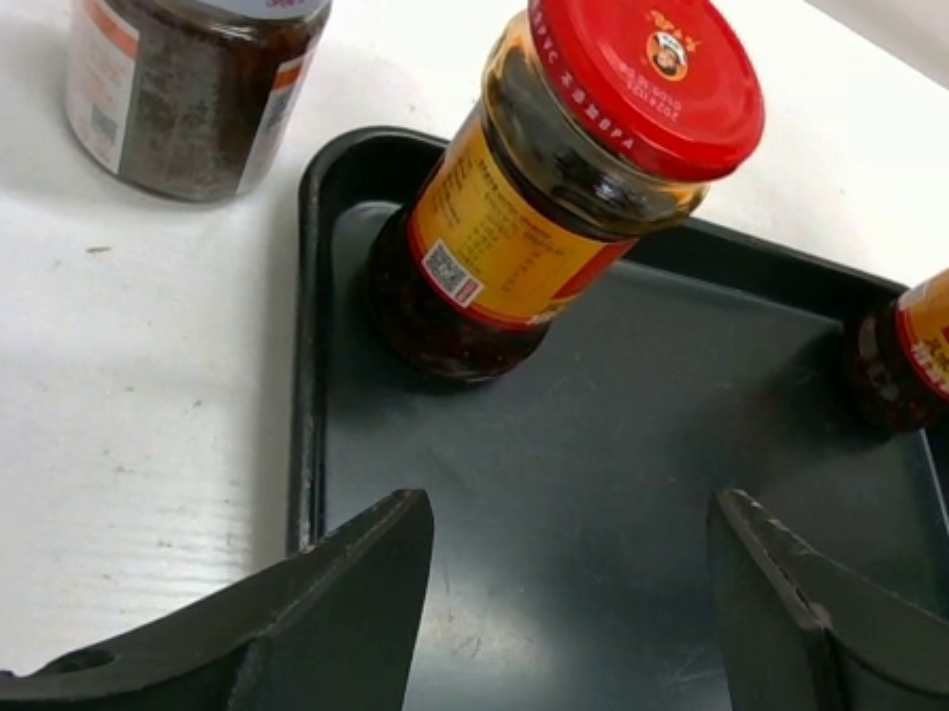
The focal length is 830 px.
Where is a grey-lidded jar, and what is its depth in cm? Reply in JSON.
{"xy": [194, 22], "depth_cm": 19.8}
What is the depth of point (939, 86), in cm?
62.7
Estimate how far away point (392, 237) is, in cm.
25.9
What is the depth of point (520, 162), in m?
0.203
